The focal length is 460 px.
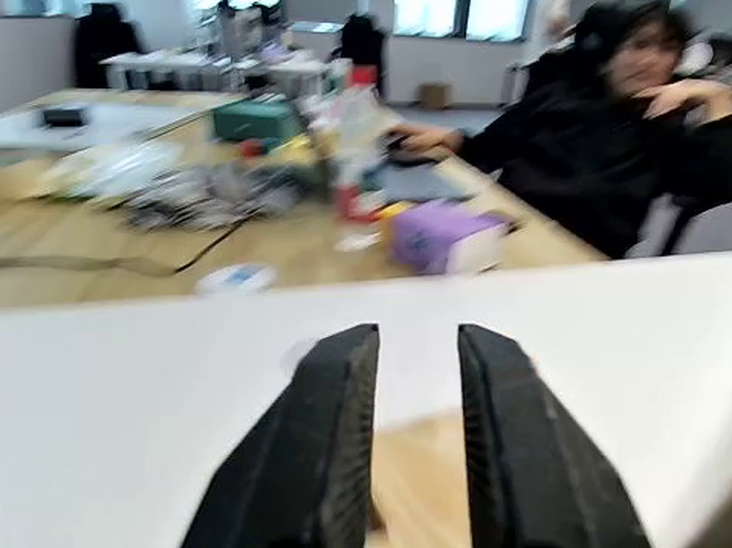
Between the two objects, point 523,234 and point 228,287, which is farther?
point 523,234

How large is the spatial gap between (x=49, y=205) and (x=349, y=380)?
802 mm

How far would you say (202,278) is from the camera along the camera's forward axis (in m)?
0.540

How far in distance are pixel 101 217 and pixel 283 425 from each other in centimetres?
72.4

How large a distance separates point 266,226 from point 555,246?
412 millimetres

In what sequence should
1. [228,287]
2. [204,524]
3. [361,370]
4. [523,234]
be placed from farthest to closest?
1. [523,234]
2. [228,287]
3. [361,370]
4. [204,524]

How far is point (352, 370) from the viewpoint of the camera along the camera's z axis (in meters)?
0.076

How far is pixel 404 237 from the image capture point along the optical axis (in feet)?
1.984

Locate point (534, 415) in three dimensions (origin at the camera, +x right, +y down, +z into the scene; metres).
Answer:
(0.024, 0.020, 0.063)

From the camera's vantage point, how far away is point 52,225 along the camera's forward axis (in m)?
0.665

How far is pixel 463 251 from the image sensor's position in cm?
55.5

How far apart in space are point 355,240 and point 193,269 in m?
0.207

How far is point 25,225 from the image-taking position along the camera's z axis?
66.4 cm

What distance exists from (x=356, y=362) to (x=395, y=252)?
0.540 metres

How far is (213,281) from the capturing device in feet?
1.641

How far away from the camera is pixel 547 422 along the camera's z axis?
0.062 m

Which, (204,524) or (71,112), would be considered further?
(71,112)

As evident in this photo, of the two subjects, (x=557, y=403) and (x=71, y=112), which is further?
(x=71, y=112)

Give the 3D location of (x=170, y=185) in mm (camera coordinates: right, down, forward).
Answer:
(-290, -132, 731)

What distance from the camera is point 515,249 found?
2.049 feet

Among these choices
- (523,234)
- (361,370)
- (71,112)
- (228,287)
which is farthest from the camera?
(71,112)

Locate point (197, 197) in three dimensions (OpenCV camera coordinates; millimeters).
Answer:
(-255, -116, 742)

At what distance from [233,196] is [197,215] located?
0.070m
